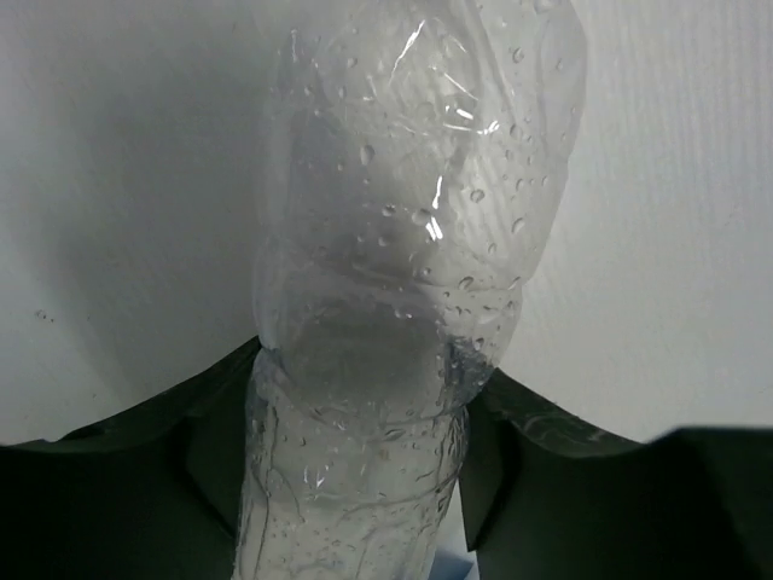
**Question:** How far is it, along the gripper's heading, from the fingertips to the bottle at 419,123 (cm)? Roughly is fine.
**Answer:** The bottle at 419,123 is 1 cm ahead.

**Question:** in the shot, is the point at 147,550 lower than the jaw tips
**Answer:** Yes.

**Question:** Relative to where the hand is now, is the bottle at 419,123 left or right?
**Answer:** That's right.

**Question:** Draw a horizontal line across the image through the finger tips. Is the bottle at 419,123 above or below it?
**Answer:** In the image, the bottle at 419,123 is above the finger tips.

